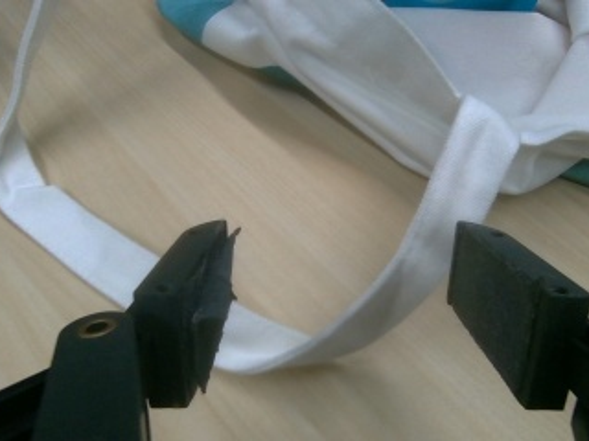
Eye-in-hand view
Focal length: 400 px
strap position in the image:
(429, 258)
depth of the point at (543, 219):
180 mm.
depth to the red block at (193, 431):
No red block in this image.
